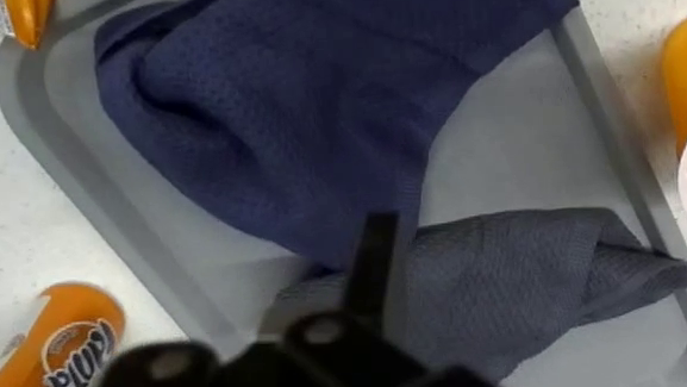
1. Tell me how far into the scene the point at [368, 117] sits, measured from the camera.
~18.2in.
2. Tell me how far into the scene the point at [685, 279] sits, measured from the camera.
~20.0in.
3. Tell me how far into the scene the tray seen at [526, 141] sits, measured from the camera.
~19.2in.
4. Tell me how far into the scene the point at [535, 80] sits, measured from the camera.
~18.4in.
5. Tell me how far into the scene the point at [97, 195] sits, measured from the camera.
~20.7in.
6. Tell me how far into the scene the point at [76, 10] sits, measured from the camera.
~18.1in.
